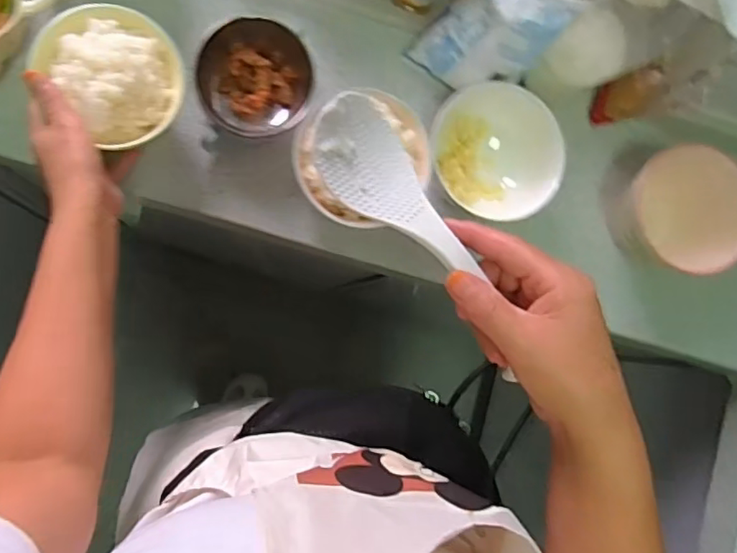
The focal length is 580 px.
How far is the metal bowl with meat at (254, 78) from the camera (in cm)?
54.3
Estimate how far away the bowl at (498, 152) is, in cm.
56.2
